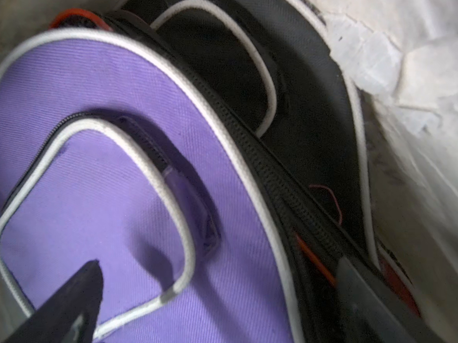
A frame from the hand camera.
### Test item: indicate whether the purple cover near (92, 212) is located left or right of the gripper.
left

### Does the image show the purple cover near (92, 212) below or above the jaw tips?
above

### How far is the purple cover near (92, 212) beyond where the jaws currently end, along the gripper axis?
3.1 cm

